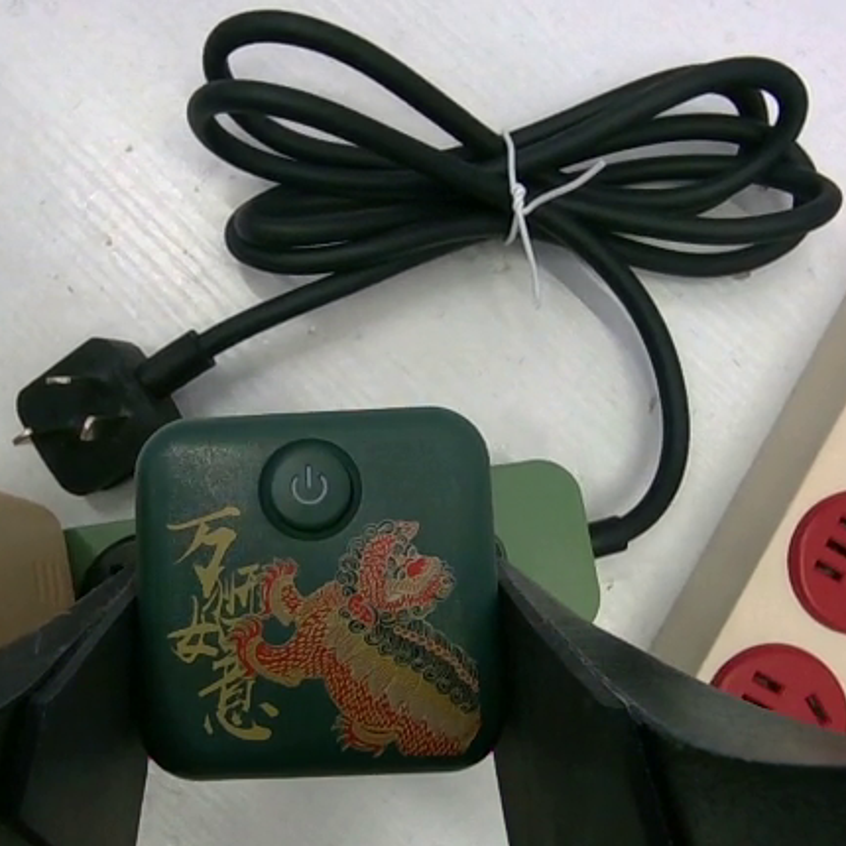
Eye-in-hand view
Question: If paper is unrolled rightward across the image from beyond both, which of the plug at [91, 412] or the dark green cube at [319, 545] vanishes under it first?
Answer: the plug

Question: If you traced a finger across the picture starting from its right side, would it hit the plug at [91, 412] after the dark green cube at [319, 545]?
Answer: yes

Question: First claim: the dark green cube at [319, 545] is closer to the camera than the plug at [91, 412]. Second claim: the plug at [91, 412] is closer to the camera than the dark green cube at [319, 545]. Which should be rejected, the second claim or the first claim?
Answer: the second claim

